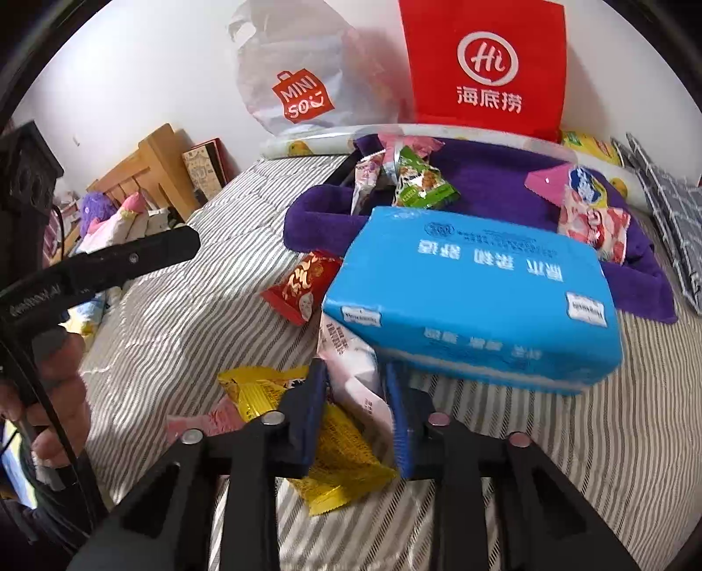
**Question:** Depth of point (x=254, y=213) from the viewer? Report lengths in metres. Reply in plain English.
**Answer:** Point (x=254, y=213) has a depth from the camera of 0.313 metres.

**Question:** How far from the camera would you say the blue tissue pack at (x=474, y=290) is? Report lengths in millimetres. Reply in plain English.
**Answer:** The blue tissue pack at (x=474, y=290) sits 114 millimetres from the camera.

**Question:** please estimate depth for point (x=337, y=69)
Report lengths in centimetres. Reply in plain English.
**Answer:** The camera is separated from point (x=337, y=69) by 27.8 centimetres.

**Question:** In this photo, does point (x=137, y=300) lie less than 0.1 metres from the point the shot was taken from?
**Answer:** no

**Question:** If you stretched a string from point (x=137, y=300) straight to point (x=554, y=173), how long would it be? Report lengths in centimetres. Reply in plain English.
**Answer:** The direct distance between point (x=137, y=300) and point (x=554, y=173) works out to 46.6 centimetres.

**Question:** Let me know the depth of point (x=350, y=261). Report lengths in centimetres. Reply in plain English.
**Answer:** Measured from the camera, point (x=350, y=261) is 13.9 centimetres away.

